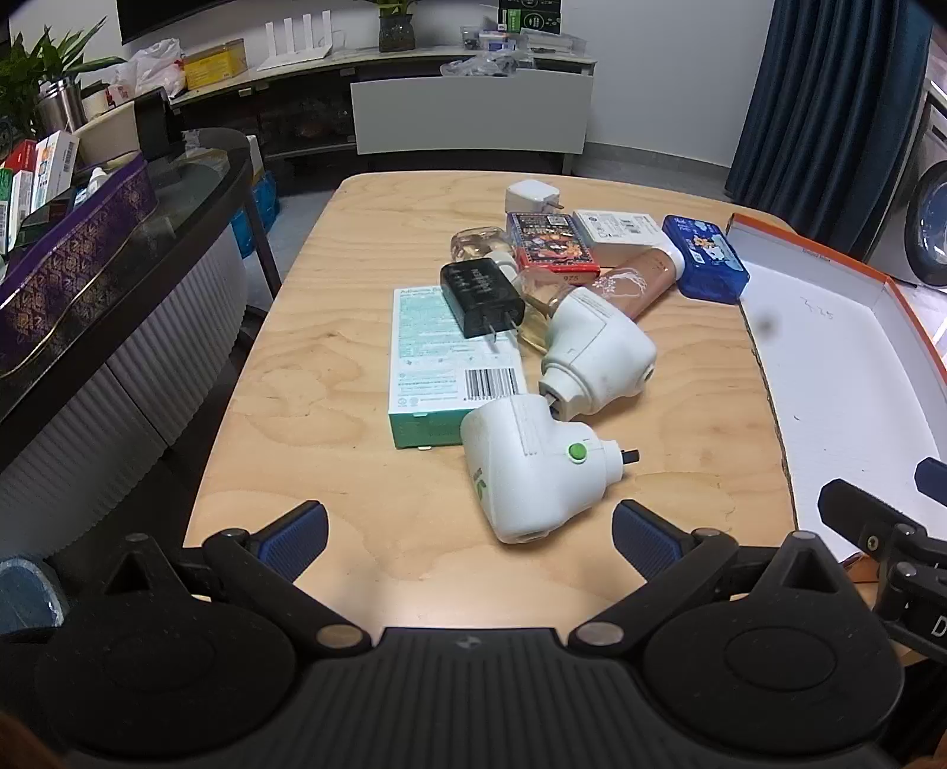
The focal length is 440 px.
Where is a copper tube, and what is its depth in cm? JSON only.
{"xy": [640, 277], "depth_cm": 29.5}
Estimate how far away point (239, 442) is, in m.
0.23
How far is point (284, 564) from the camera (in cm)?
10.8
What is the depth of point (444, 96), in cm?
89.1
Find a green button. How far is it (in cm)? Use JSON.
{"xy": [578, 452], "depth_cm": 18.4}
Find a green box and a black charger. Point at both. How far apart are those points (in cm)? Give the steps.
Green box: at (438, 361), depth: about 23.1 cm
Black charger: at (479, 295), depth: about 23.3 cm
Offset in the image plane: about 4.2 cm
Depth offset = 23.3 - 23.1 = 0.2 cm
Distance = sqrt(offset in the image plane^2 + depth offset^2) = sqrt(4.2^2 + 0.2^2) = 4.2 cm
